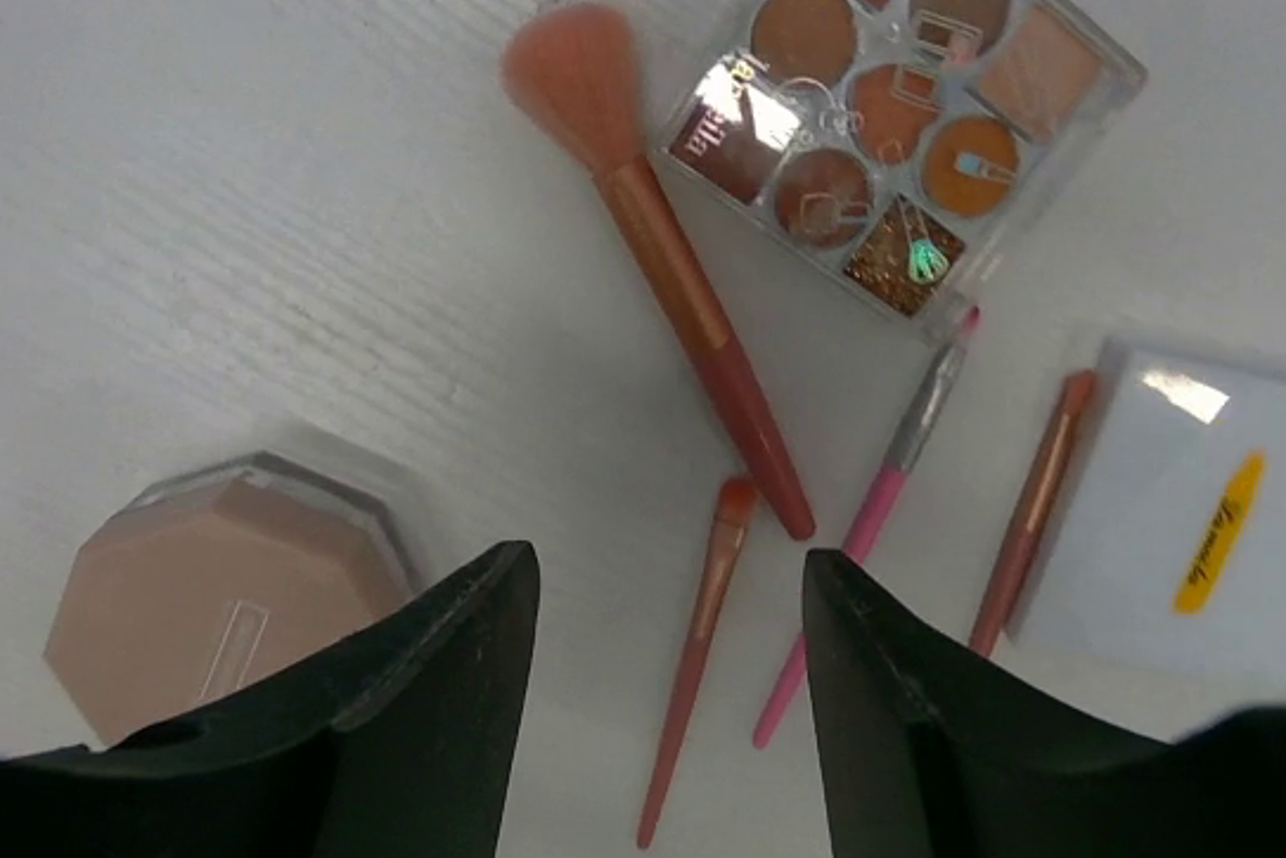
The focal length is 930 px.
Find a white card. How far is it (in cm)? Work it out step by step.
Pixel: (1246, 503)
Edges: (1170, 671), (1272, 375)
Size in pixels = sqrt((1272 - 1170)^2 + (671 - 375)^2) = 313 px
Actual size ≈ 7.4 cm
Distance = focal length * actual size / size in pixels = 930 * 7.4 / 313 = 22.0 cm
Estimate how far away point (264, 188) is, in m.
0.172
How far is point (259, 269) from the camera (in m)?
0.177
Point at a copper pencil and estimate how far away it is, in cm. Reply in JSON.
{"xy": [1033, 515], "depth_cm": 20.9}
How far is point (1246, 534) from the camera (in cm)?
20.9
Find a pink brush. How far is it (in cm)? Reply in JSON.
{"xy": [875, 510], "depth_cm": 20.8}
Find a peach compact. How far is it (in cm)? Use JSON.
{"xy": [228, 586], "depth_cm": 17.2}
